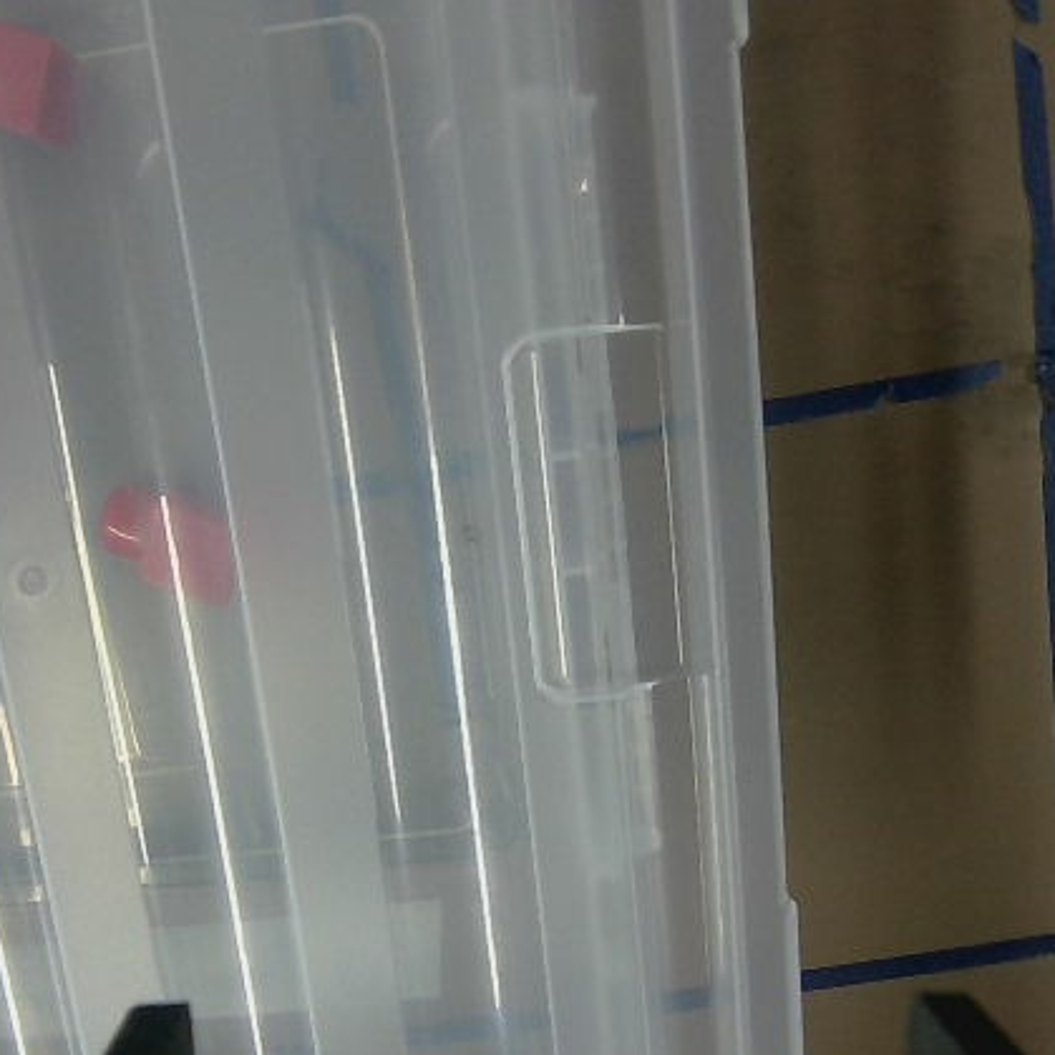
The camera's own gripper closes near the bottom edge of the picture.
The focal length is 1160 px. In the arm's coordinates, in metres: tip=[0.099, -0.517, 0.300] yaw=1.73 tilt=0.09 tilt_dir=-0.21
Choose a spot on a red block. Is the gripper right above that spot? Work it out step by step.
Red block: at (28, 74)
Going straight down, the gripper lands at: (514, 615)
Error right in the picture ≈ -0.114 m
Error up in the picture ≈ 0.161 m
Picture right, in the arm's axes = (cos(yaw), sin(yaw)) = (cos(1.73), sin(1.73)) = (-0.159, 0.987)
Picture up, in the arm's axes = (-sin(yaw), cos(yaw)) = (-0.987, -0.159)
Move = error right × picture right + error up × picture up = -0.114 × (-0.159, 0.987) + 0.161 × (-0.987, -0.159) = (-0.141, -0.138) m
Goal = tip + move = (0.099, -0.517) + (-0.141, -0.138) = (-0.042, -0.655) m
Distance to move = √((-0.141)² + (-0.138)²) = 0.197 m
Lined up (within 0.02 m)? 0.197 ≥ 0.02, so no
